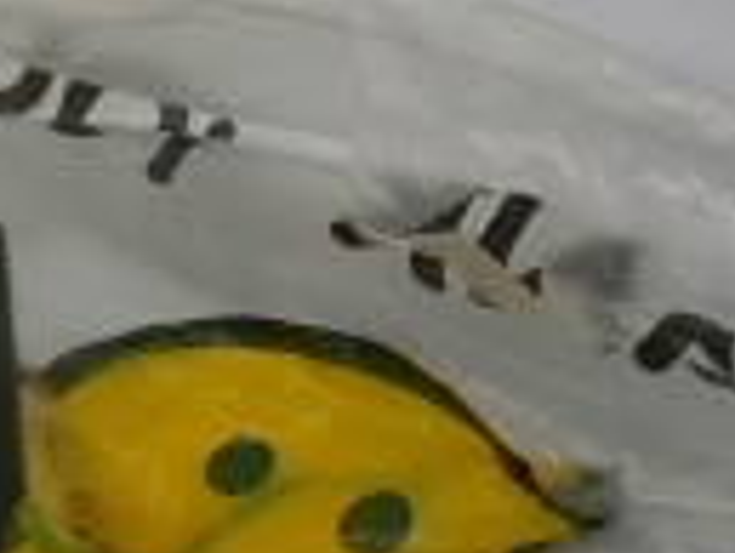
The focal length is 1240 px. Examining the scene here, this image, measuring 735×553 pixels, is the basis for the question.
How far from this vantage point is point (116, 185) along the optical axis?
0.225m

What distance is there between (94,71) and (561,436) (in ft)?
0.329

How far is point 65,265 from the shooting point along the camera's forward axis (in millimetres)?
230

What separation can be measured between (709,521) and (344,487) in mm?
57

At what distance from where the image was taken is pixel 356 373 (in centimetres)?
20.9

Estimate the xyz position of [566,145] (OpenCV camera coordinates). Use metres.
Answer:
(0.026, -0.017, 0.161)

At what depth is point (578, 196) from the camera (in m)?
0.163

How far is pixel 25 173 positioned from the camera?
0.769 ft

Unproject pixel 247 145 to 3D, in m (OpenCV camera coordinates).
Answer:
(-0.021, -0.023, 0.214)

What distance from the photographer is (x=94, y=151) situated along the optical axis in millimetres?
227

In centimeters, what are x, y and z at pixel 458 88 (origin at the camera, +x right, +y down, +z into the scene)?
(1.2, -2.5, 16.3)

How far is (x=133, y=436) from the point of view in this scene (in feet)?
0.697

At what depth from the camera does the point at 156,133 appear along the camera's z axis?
0.728ft

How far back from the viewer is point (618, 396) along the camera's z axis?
192mm

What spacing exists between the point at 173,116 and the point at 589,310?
92 mm
